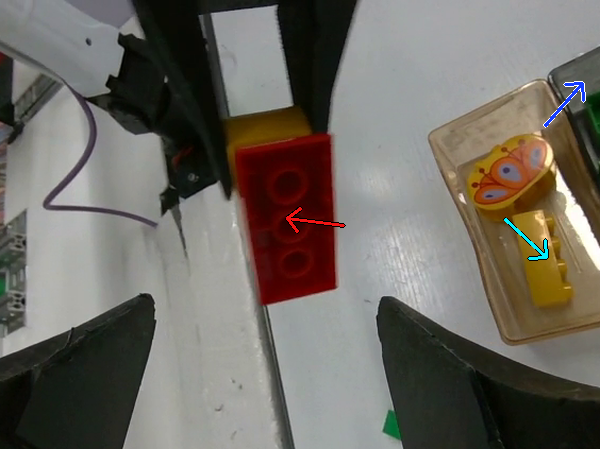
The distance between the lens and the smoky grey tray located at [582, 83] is 28 cm.
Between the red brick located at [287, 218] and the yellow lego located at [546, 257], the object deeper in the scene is the yellow lego.
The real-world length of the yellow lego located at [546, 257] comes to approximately 7 cm.
